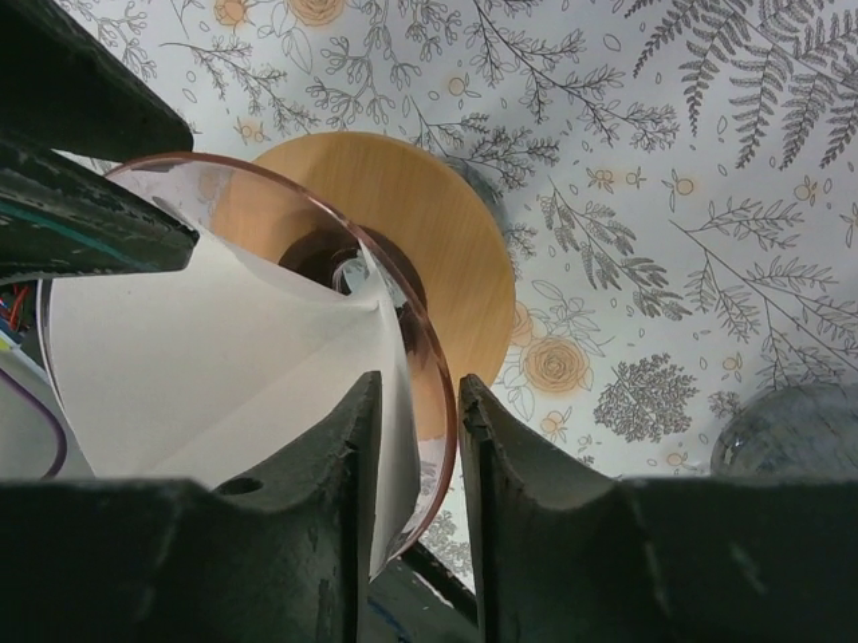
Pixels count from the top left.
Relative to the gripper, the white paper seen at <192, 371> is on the left.
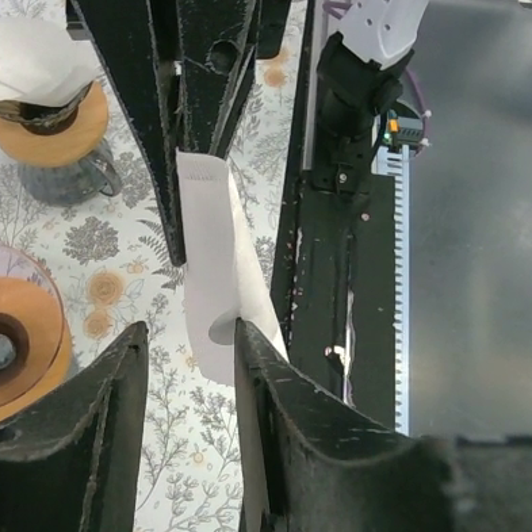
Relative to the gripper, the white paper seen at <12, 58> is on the left.
